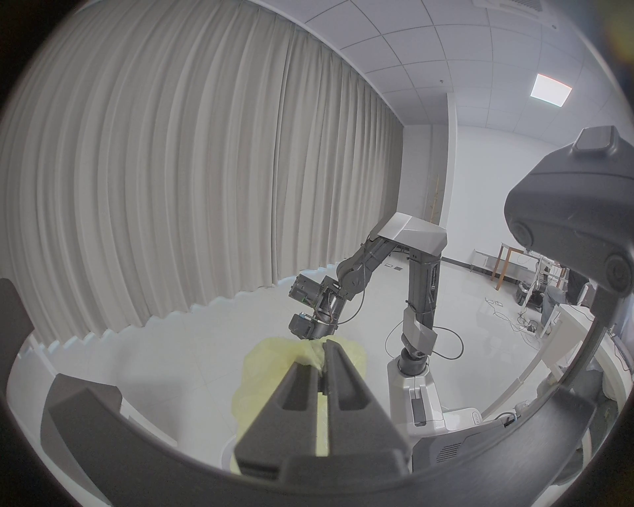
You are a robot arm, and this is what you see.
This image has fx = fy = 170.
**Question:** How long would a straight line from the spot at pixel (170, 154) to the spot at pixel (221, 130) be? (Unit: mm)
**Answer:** 396

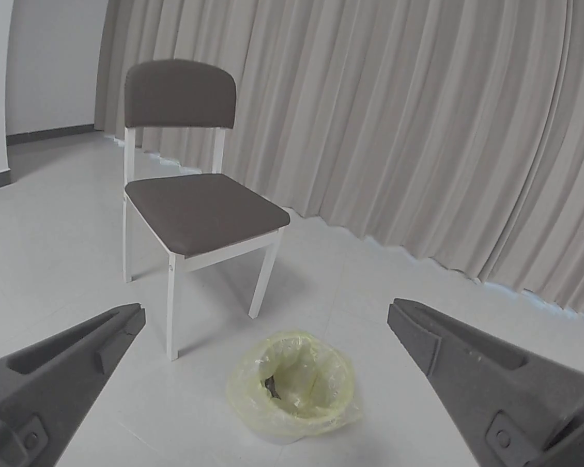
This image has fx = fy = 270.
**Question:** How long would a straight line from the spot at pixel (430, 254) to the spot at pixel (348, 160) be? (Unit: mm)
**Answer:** 830

